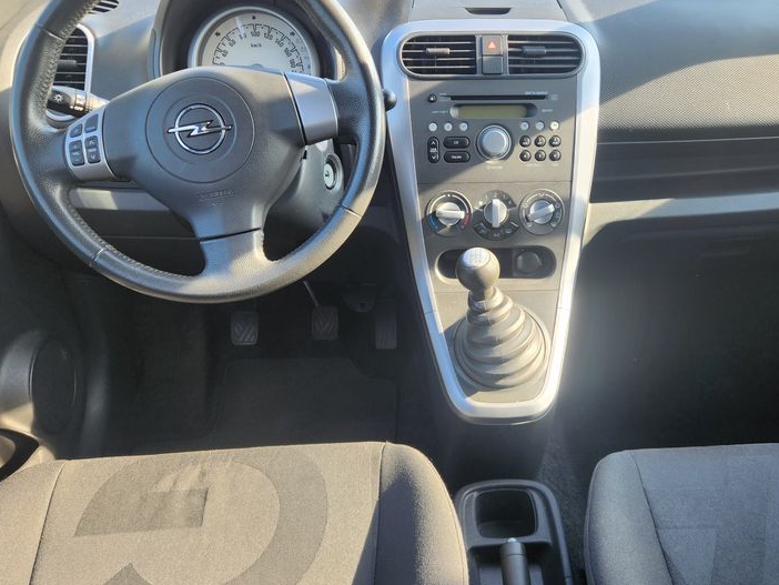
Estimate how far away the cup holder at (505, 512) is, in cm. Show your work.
Edge pixels: (475, 513), (536, 513)
True size: about 7.7 cm
Size in the image = 536 - 475 = 61 px
Focal length: about 750 px
Distance from the camera = focal length * true size / size in the image = 750 * 7.7 / 61 = 94.7 cm
